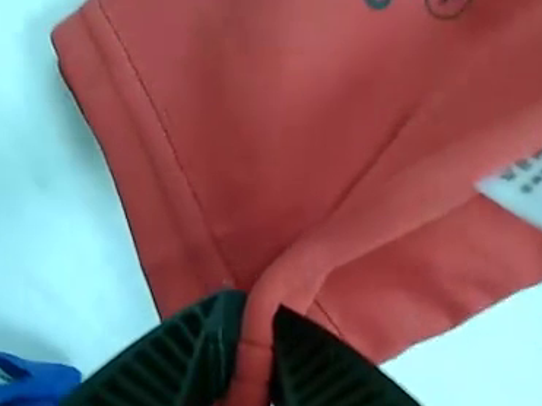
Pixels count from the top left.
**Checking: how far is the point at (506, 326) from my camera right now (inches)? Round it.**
9 in

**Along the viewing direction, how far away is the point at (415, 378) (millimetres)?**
234 mm

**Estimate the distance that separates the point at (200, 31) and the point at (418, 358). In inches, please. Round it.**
5 in

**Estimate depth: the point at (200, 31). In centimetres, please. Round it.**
19 cm

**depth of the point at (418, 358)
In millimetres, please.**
232 mm

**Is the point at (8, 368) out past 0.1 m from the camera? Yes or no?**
Yes

